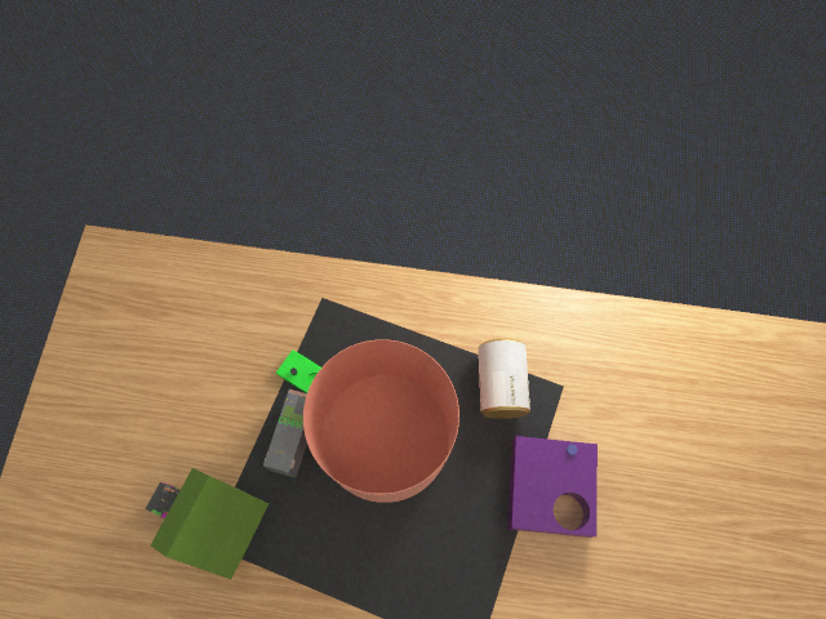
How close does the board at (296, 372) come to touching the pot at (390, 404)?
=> Around 27 millimetres
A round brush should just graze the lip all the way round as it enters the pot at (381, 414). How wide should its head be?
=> Around 202 millimetres
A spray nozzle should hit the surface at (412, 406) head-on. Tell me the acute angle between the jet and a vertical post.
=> Around 0°
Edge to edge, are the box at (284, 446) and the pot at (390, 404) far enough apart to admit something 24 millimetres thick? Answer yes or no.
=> No
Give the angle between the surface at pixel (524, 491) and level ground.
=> Around 0°
